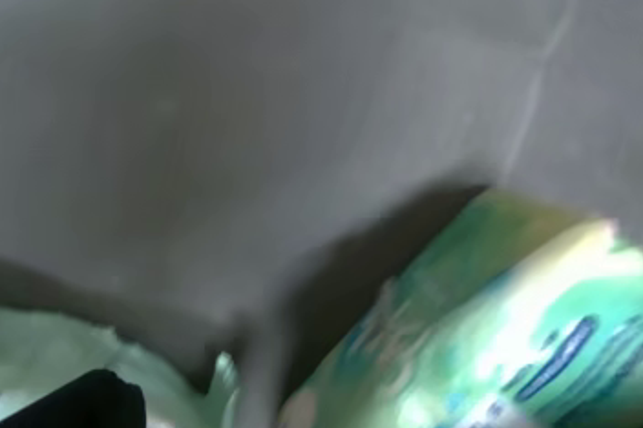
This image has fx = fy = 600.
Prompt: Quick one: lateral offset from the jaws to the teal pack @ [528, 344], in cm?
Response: 2.1 cm right

